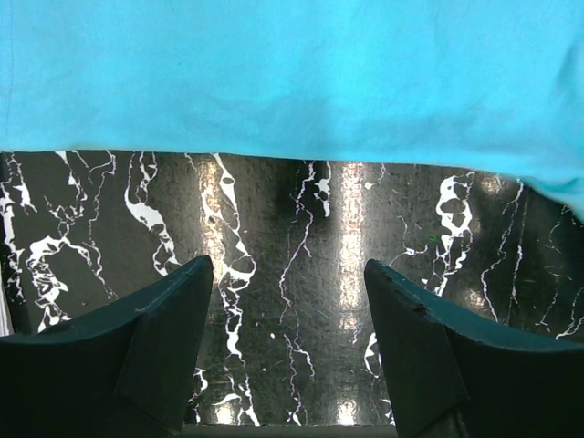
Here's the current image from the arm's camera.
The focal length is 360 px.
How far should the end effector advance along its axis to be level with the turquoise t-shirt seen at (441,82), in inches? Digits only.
5.4
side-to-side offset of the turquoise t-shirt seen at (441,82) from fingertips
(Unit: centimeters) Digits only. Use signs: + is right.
+9.7
